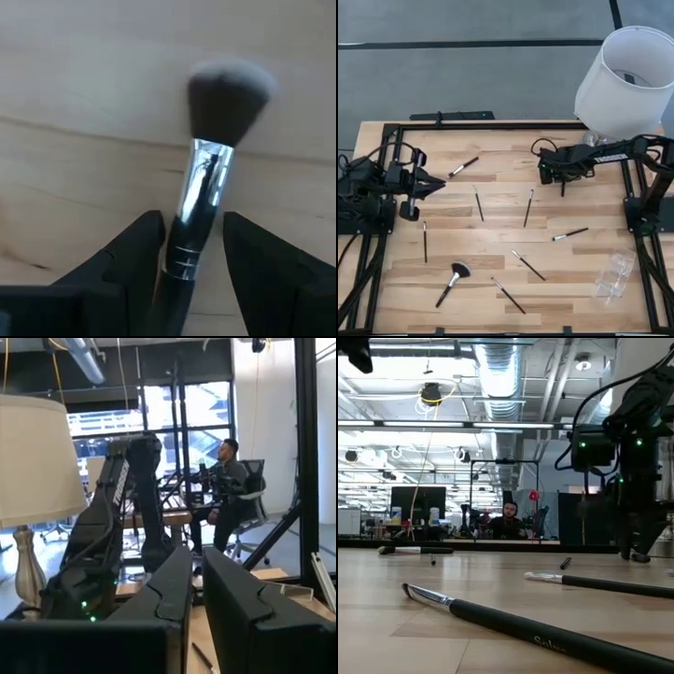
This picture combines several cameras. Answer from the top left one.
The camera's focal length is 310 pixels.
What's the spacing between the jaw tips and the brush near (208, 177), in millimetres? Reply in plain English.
The brush near (208, 177) lies roughly 23 mm from the fingertips.
